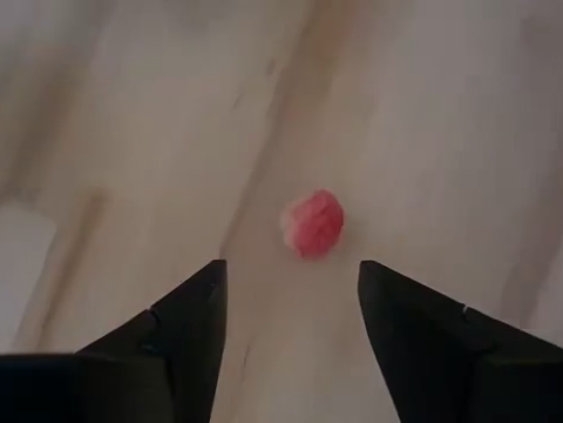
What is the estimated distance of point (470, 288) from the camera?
0.18 meters

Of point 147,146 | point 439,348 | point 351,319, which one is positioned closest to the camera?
point 439,348

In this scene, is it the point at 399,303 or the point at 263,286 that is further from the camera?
the point at 263,286

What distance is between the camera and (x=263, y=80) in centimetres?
19.8

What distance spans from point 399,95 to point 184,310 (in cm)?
15.8

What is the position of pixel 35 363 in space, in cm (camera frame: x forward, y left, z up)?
(3.3, 2.3, -1.4)

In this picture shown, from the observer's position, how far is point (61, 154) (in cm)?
21.0

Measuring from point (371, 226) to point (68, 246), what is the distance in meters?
0.16

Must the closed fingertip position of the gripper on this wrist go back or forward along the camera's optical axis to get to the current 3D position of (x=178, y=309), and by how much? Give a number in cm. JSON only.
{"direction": "back", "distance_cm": 3.7}

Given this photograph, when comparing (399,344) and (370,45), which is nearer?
(399,344)

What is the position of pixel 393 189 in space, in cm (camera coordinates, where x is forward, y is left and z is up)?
(18.5, -5.3, 1.0)

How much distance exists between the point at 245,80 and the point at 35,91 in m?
0.13

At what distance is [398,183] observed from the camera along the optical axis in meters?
0.18

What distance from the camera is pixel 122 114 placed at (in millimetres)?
207

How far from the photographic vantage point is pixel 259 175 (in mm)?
194

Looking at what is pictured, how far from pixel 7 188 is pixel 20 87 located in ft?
0.20

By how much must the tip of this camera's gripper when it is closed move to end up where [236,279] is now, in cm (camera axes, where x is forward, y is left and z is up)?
(8.0, 2.7, -1.4)

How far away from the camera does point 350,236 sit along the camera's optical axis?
0.18 m

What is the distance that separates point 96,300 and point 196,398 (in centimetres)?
15.1

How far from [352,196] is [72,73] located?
175mm

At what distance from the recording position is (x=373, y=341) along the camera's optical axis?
0.10 m

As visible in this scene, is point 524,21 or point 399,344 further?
point 524,21

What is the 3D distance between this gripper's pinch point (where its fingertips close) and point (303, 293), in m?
0.08

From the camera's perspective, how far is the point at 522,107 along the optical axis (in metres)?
0.18

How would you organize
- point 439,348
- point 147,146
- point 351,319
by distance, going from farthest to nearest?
point 147,146 > point 351,319 > point 439,348

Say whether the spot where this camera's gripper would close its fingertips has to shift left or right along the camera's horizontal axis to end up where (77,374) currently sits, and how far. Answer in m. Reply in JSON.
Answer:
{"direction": "left", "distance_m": 0.022}

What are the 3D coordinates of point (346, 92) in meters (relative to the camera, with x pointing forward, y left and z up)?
(0.192, -0.032, 0.059)
